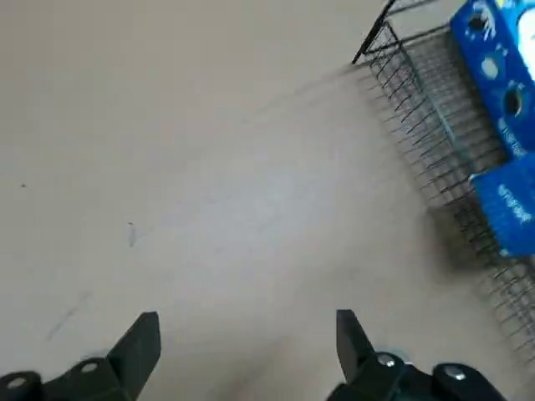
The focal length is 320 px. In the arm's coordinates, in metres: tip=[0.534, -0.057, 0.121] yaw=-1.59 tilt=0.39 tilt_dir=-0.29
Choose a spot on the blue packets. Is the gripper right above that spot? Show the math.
Blue packets: at (501, 83)
Spot straight below the gripper: (244, 304)
Gap right in the picture: about 0.240 m
Gap up in the picture: about 0.197 m
Picture right, in the arm's axes = (cos(yaw), sin(yaw)) = (cos(-1.59), sin(-1.59)) = (-0.019, -1.000)
Picture up, in the arm's axes = (-sin(yaw), cos(yaw)) = (1.000, -0.019)
Move = gap right * picture right + gap up * picture up = 0.240 * (-0.019, -1.000) + 0.197 * (1.000, -0.019) = (0.192, -0.244) m
Target = tip + move = (0.534, -0.057) + (0.192, -0.244) = (0.726, -0.301) m
Distance to move = sqrt(0.192^2 + (-0.244)^2) = 0.310 m
Lined up (within 0.02 m)? 0.310 >= 0.02, so no
